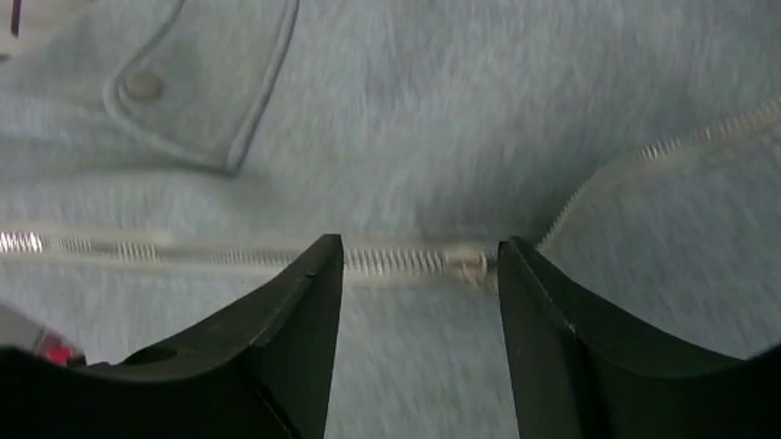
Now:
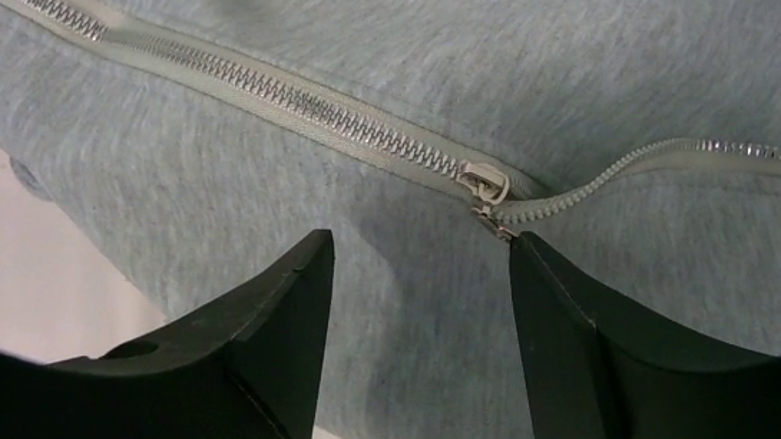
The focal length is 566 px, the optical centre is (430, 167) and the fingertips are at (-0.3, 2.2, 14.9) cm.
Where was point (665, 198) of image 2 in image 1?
[638, 210]
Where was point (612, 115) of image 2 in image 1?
[557, 164]
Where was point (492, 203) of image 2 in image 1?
[478, 279]
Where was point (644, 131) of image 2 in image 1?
[592, 164]
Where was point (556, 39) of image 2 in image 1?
[483, 128]
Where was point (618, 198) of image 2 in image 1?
[597, 227]
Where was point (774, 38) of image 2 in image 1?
[666, 42]
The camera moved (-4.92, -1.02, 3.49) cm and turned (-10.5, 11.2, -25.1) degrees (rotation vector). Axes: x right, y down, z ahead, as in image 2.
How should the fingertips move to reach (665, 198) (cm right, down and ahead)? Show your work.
Match in image 1: (638, 210)
Lens distortion: small
Without the rotation = (638, 210) rotated by (10.5, -11.2, 25.1) degrees = (508, 166)
Parallax in x = 508 - 665 = -157 px
Pixels from centre = 508 - 430 = 78 px
Depth = (focal length * move right - pixels from centre * move ahead) / parallax = (566 * (-4.92) - 78 * 3.49) / (-157) = (-2784.72 - 272.22) / (-157) = -3056.94 / (-157) = 19.5 cm
Right of the camera = (x - centre x) * depth / focal length = (665 - 430) * 19.5 / 566 = 8.1 cm
Down from the camera = (y - centre y) * depth / focal length = (198 - 167) * 19.5 / 566 = 1.1 cm
From the fingertips = (right, down, depth) - fingertips = (8.1, 1.1, 19.5) - (-0.3, 2.2, 14.9) = (8.4, -1.1, 4.6) cm
If I closed now, would that point be between the fingertips? no
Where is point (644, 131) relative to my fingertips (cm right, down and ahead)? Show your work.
Match in image 1: (592, 164)
Lens distortion: small
Without the rotation = (592, 164) rotated by (10.5, -11.2, 25.1) degrees = (490, 108)
Parallax in x = 490 - 644 = -154 px
Pixels from centre = 490 - 430 = 60 px
Depth = (focal length * move right - pixels from centre * move ahead) / parallax = (566 * (-4.92) - 60 * 3.49) / (-154) = (-2784.72 - 209.4) / (-154) = -2994.12 / (-154) = 19.4 cm
Right of the camera = (x - centre x) * depth / focal length = (644 - 430) * 19.4 / 566 = 7.3 cm
Down from the camera = (y - centre y) * depth / focal length = (131 - 167) * 19.4 / 566 = -1.2 cm
From the fingertips = (right, down, depth) - fingertips = (7.3, -1.2, 19.4) - (-0.3, 2.2, 14.9) = (7.6, -3.4, 4.5) cm
If I closed now, would that point be between the fingertips? no
